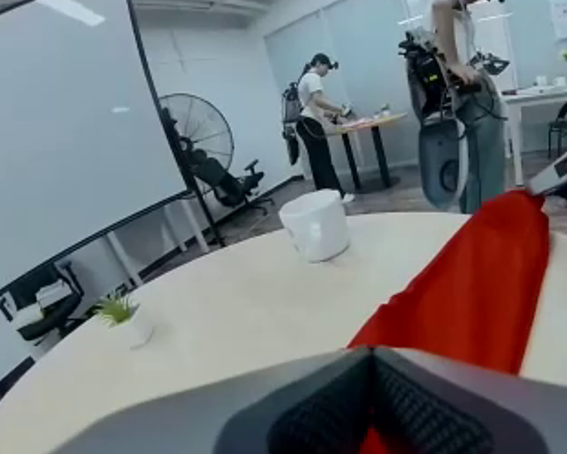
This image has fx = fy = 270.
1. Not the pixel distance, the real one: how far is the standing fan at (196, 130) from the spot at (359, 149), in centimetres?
243.7 cm.
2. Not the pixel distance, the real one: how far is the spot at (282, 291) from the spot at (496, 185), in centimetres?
126.3 cm.
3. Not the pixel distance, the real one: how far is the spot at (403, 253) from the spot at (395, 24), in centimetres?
349.7 cm.
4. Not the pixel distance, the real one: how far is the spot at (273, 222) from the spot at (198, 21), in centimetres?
293.6 cm.
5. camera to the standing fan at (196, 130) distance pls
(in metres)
2.121 m.
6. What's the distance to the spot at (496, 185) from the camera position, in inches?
42.0 in.
